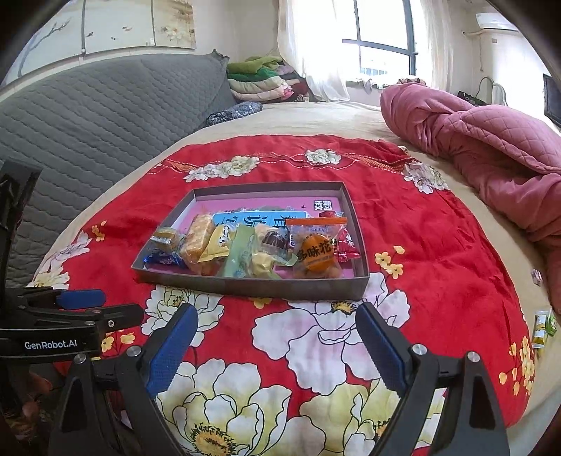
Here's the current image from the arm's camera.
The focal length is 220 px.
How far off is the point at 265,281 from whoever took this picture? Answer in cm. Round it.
It's about 22 centimeters away.
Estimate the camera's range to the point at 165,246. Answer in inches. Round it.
It's about 10 inches away.
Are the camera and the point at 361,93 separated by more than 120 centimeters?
Yes.
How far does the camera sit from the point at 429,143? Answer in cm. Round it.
Depth: 54 centimeters.
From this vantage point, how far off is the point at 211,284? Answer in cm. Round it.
About 23 centimeters.
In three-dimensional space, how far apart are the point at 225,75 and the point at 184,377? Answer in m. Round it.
That's roughly 2.01 meters.
